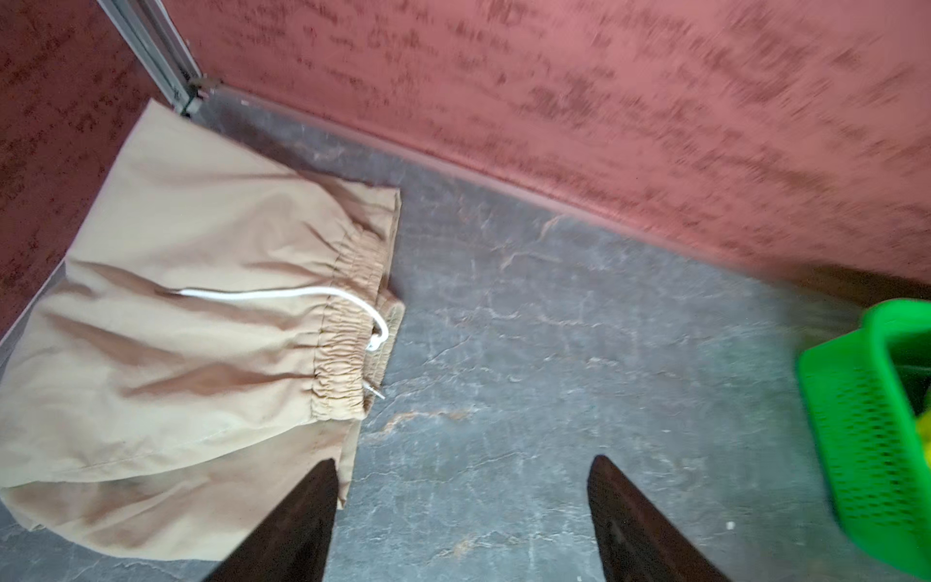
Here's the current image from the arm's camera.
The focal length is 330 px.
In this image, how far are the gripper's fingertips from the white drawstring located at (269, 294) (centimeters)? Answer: 25.3 cm.
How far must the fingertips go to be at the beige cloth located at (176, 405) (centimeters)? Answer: 26.4 cm.
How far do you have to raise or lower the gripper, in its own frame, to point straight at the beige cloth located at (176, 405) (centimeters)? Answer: 9.6 cm down.
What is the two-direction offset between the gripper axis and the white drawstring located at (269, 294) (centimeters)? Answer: 16.2 cm to the left and 4.2 cm down.
